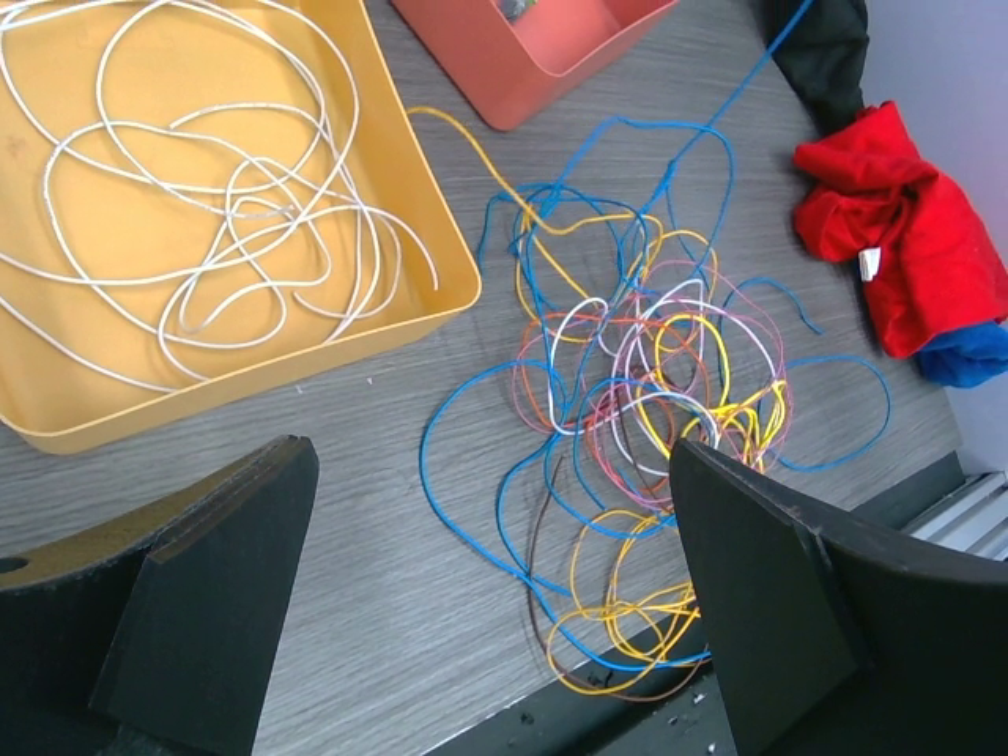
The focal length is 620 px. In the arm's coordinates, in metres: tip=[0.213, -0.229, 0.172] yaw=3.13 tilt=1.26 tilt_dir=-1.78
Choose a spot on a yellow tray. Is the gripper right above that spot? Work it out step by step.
Yellow tray: pixel (180, 63)
Where the gripper would land: (314, 518)
Gap right in the picture ~ -0.085 m
Gap up in the picture ~ 0.204 m
Picture right, in the arm's axes = (cos(yaw), sin(yaw)) = (cos(3.13), sin(3.13)) = (-1.000, 0.012)
Picture up, in the arm's axes = (-sin(yaw), cos(yaw)) = (-0.012, -1.000)
Move = gap right * picture right + gap up * picture up = -0.085 * (-1.000, 0.012) + 0.204 * (-0.012, -1.000) = (0.083, -0.205) m
Target = tip + move = (0.213, -0.229) + (0.083, -0.205) = (0.296, -0.434) m
Distance to move = sqrt(0.083**2 + (-0.205)**2) = 0.221 m
Lined up (within 0.02 m)? 0.221 >= 0.02, so no
